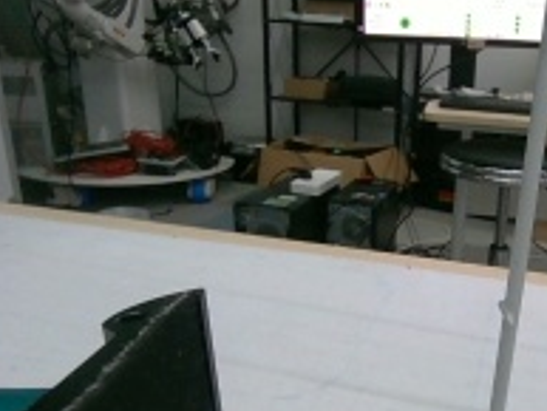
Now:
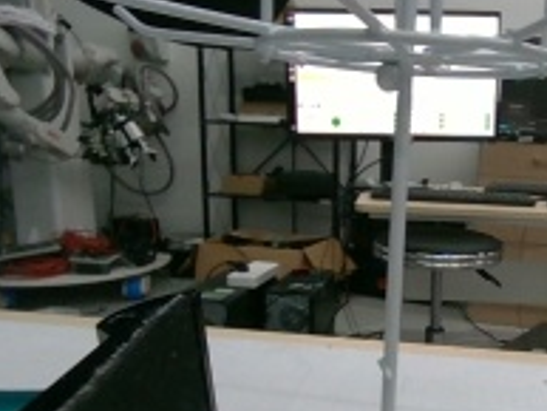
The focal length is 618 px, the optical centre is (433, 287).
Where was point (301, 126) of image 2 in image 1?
[369, 26]
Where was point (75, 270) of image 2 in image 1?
[143, 171]
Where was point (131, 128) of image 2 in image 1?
[195, 26]
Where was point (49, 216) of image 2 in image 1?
[117, 116]
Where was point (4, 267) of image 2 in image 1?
[77, 166]
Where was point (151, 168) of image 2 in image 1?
[214, 69]
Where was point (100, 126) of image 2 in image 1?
[164, 23]
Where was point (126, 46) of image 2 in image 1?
out of view
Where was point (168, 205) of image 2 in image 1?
[231, 107]
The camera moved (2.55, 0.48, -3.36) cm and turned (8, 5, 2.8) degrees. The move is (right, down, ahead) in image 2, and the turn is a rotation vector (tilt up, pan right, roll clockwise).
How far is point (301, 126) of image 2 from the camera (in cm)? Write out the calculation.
In image 1: (369, 26)
Lens distortion: small
Without the rotation = (369, 26) rotated by (-8, -5, -2.8) degrees = (308, 124)
Parallax in x = 308 - 301 = 7 px, too small to triangulate
Depth ≈ 180.5 cm
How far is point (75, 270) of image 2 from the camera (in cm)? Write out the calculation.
In image 1: (143, 171)
Lens distortion: small
Without the rotation = (143, 171) rotated by (-8, -5, -2.8) degrees = (76, 271)
Parallax in x = 76 - 75 = 1 px, too small to triangulate
Depth ≈ 273.5 cm
